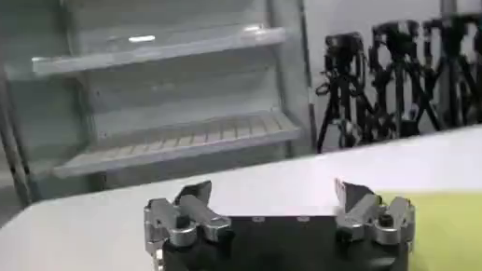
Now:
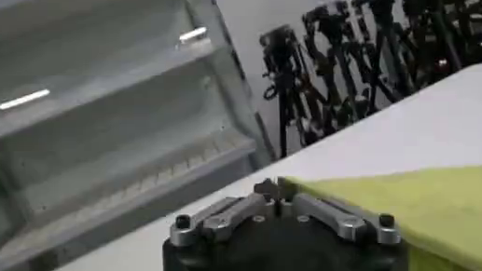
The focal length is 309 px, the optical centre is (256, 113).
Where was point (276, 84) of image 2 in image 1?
[331, 83]
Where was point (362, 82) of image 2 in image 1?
[411, 102]
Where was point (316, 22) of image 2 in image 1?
[384, 36]
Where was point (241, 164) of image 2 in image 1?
[278, 147]
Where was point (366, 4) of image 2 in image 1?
[438, 29]
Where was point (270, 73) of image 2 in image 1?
[328, 71]
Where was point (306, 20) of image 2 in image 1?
[375, 31]
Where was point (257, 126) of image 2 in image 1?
[308, 116]
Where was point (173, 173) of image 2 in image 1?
[222, 138]
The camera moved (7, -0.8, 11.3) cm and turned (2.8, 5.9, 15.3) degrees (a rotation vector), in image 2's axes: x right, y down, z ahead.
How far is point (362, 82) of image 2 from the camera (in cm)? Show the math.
Match in image 1: (411, 102)
Lens distortion: small
Without the rotation = (411, 102) rotated by (-2.8, -5.9, -15.3) degrees = (367, 83)
Parallax in x = 367 - 362 = 5 px, too small to triangulate
Depth ≈ 146.7 cm
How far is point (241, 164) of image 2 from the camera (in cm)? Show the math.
Match in image 1: (278, 147)
Lens distortion: small
Without the rotation = (278, 147) rotated by (-2.8, -5.9, -15.3) degrees = (257, 159)
Parallax in x = 257 - 241 = 16 px
Pixels from centre = 257 - 256 = 1 px
Depth = (focal length · move right - pixels from centre · move ahead) / parallax = (309 · 7 - 1 · 11.3) / 16 = (2163 - 11.3) / 16 = 2151.7 / 16 = 134.5 cm
